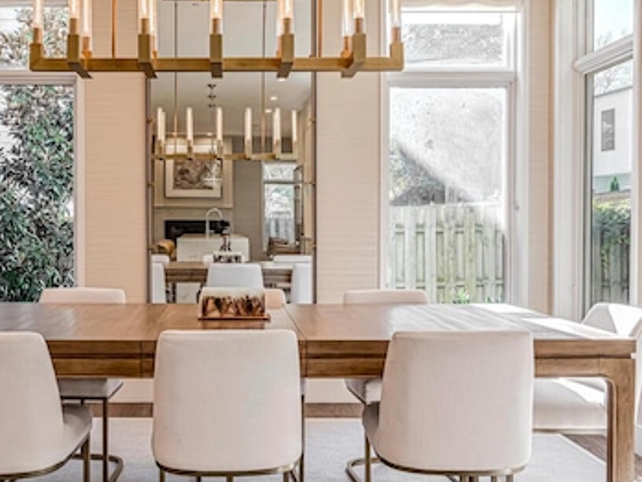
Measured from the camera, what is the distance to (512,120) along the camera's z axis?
4.73 meters

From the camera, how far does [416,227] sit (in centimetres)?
467

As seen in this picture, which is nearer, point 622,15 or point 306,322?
point 306,322

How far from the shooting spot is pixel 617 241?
4.09 metres

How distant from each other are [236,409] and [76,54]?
1.39 metres

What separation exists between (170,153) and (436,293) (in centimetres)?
194

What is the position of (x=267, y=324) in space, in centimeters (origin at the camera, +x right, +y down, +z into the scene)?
(-19, 30, 250)

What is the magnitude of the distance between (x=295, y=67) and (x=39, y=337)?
1.37 m

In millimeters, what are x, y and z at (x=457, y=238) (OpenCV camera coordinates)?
(865, -19, 4751)

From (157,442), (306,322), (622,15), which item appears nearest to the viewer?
(157,442)

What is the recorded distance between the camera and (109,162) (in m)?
4.27

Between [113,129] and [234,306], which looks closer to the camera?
[234,306]

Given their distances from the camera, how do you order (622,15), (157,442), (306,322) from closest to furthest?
(157,442), (306,322), (622,15)

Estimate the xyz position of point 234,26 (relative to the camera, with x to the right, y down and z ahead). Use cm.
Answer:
(-54, -134, 436)

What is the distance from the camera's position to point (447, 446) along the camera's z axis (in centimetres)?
204

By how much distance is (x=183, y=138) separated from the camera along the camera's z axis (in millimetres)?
4306

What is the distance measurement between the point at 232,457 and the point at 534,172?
324 cm

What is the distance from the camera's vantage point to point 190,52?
432 cm

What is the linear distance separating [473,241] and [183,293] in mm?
1915

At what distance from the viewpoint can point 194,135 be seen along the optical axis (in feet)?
13.9

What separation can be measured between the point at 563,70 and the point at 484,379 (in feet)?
9.91

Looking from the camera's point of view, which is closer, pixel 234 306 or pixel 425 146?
pixel 234 306

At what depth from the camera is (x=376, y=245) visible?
4.49m
